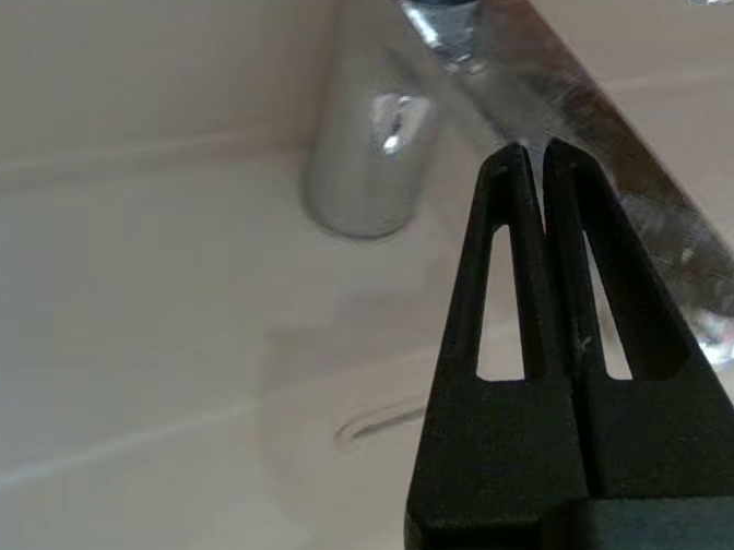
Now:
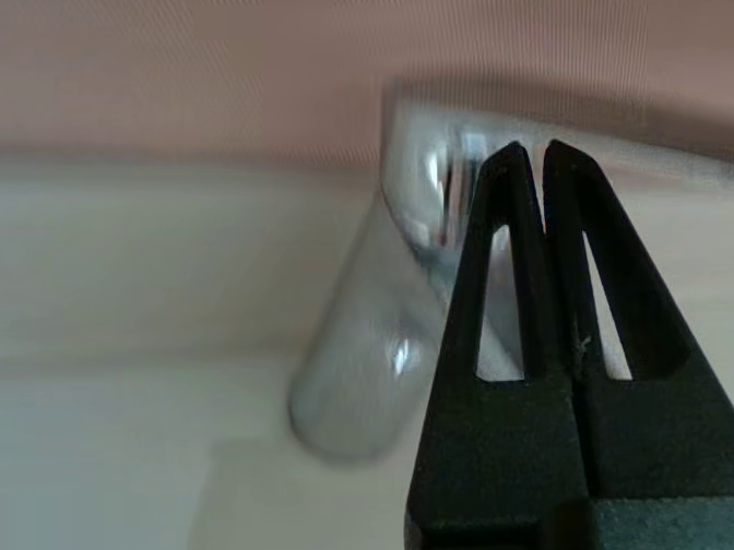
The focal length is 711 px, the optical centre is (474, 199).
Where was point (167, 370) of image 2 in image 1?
[184, 173]
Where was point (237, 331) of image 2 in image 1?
[245, 133]
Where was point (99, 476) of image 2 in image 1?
[136, 263]
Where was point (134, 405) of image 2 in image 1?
[159, 204]
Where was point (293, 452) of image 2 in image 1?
[312, 235]
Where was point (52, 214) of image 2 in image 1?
[44, 14]
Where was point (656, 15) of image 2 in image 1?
out of view
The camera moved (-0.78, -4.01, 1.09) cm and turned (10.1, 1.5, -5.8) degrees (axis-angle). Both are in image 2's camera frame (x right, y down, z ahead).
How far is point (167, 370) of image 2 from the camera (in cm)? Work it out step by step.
Same point in image 1: (184, 173)
Lens distortion: small
With the camera's turn undone = (184, 173) rotated by (-10.1, -1.5, 5.8) degrees = (158, 268)
Parallax in y = 268 − 370 = -102 px
Pixels from centre = 268 − 199 = 69 px
Depth = (focal length × move down − pixels from centre × move ahead) / parallax = (711 × (-4.01) − 69 × 1.09) / (-102) = (-2851.11 − 75.21) / (-102) = -2926.32 / (-102) = 28.7 cm
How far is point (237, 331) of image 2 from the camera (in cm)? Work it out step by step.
Same point in image 1: (245, 133)
Lens distortion: small
With the camera's turn undone = (245, 133) rotated by (-10.1, -1.5, 5.8) degrees = (227, 235)
Parallax in y = 235 − 331 = -96 px
Pixels from centre = 235 − 199 = 36 px
Depth = (focal length × move down − pixels from centre × move ahead) / parallax = (711 × (-4.01) − 36 × 1.09) / (-96) = (-2851.11 − 39.24) / (-96) = -2890.35 / (-96) = 30.1 cm
